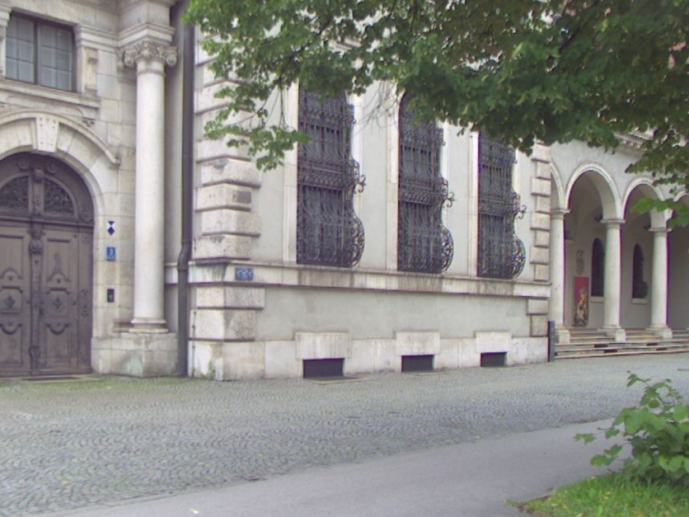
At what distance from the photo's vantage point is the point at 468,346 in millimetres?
19753

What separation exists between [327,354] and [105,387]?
481 centimetres

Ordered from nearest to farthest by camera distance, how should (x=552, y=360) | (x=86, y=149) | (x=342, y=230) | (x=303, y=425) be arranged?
(x=303, y=425) → (x=86, y=149) → (x=342, y=230) → (x=552, y=360)

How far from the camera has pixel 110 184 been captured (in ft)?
50.2

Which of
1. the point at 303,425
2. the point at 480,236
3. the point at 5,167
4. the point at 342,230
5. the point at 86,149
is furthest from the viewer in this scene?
the point at 480,236

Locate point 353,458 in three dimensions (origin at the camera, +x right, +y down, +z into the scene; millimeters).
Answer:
(92, 1846, 7873)

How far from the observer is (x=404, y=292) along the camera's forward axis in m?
18.1

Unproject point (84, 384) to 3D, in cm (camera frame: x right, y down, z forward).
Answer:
(-430, 201, 1306)

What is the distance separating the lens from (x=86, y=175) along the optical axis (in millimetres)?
15076

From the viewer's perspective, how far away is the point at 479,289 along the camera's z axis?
66.1 feet

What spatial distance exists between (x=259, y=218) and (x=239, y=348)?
2.33 metres

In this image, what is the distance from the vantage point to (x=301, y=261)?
51.1 ft

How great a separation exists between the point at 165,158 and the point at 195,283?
2.49 metres

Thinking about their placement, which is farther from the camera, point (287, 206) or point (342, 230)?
point (342, 230)

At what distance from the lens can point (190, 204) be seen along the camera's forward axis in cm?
1496

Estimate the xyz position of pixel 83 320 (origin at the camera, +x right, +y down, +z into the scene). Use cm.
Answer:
(-495, 111, 1504)

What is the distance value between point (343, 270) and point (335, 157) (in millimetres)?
2152

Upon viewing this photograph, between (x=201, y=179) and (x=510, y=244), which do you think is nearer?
(x=201, y=179)

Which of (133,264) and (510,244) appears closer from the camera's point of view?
(133,264)

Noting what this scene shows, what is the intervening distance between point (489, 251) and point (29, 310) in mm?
11678

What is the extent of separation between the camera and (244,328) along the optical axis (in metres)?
14.6

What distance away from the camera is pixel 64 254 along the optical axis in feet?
48.8

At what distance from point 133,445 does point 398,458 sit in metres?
2.70
